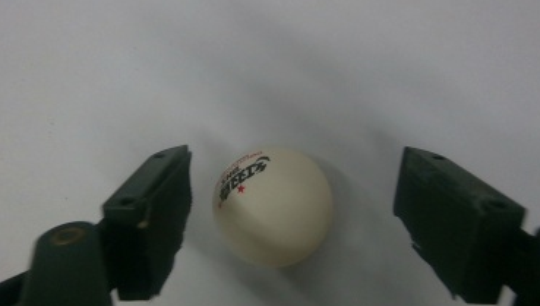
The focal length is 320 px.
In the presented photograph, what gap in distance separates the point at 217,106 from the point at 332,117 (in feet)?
0.165

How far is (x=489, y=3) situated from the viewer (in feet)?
0.506

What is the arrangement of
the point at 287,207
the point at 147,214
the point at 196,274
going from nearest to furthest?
the point at 147,214 < the point at 287,207 < the point at 196,274

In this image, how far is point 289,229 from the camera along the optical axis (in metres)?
0.093

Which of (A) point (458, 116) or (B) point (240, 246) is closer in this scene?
(B) point (240, 246)

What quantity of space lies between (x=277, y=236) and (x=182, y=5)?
116 mm

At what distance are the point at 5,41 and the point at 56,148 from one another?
58 mm

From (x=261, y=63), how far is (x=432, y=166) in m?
0.087

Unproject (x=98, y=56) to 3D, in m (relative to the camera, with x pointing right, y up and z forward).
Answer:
(-0.077, 0.043, 0.140)

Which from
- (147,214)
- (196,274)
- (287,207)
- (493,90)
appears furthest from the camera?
(493,90)

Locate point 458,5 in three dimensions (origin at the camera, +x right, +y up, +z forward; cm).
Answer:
(9.0, 7.1, 15.3)

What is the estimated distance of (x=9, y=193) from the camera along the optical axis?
4.96 inches

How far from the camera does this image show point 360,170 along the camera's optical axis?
13.4 cm

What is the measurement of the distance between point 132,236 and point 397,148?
4.41 inches

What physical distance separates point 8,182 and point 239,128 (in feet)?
0.320

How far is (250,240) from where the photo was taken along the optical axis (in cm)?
9.4

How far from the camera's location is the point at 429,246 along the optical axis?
0.081m

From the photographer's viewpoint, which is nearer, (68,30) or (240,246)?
(240,246)

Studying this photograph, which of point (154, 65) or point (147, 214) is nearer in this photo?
point (147, 214)

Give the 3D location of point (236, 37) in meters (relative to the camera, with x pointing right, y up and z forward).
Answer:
(-0.015, 0.053, 0.145)

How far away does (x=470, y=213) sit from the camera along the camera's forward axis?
2.62 inches

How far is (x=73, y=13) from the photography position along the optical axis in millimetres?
144

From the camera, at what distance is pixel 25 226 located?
0.406ft
